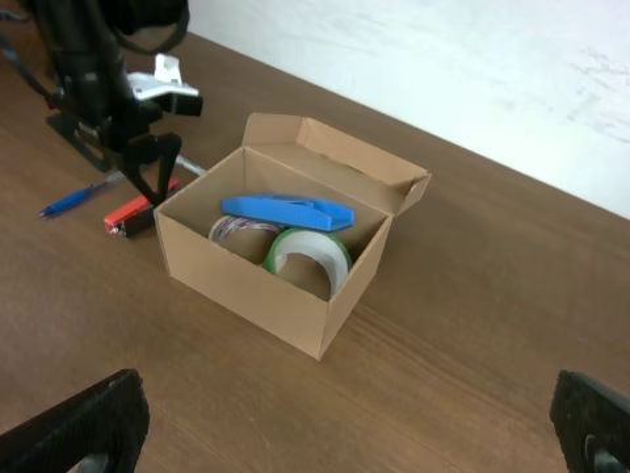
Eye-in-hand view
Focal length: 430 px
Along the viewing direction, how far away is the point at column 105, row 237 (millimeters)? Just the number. 518
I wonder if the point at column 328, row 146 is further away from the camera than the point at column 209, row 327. Yep.
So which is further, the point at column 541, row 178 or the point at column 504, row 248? point at column 541, row 178
